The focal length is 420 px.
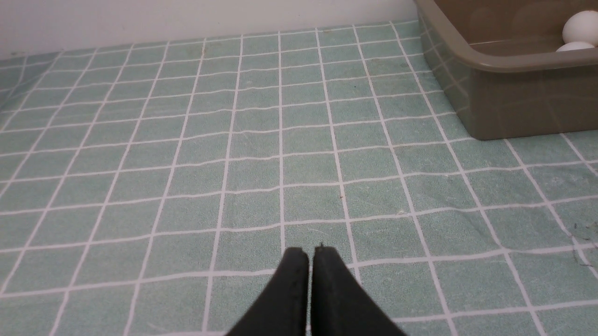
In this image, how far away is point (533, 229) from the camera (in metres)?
0.287

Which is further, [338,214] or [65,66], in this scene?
[65,66]

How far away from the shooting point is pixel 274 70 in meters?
0.480

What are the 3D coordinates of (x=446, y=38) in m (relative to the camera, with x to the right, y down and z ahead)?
(0.107, -0.099, 0.311)

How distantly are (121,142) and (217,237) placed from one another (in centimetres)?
16.3

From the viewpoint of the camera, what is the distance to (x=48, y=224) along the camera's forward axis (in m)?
0.321

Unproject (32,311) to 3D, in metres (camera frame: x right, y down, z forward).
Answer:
(-0.168, 0.087, 0.264)

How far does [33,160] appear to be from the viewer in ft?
1.258

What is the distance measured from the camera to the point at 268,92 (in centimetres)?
44.6

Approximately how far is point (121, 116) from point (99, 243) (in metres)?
0.169

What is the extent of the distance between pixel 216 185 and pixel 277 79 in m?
0.173

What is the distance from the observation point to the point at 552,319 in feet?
0.782

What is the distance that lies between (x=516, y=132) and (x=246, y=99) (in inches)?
10.00

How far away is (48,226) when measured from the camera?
12.59 inches

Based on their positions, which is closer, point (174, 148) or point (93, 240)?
point (93, 240)

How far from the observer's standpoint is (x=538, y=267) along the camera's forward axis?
26.5 cm

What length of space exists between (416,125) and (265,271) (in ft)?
0.655

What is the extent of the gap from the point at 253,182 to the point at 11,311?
181 mm

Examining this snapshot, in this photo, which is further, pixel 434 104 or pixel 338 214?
pixel 434 104

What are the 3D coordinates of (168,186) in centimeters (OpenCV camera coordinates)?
(-10.8, 1.1, 34.5)

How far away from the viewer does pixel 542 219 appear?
0.293 m

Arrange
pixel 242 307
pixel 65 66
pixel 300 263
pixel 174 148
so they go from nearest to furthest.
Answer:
pixel 300 263 → pixel 242 307 → pixel 174 148 → pixel 65 66

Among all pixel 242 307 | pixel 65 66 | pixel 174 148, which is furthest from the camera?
pixel 65 66
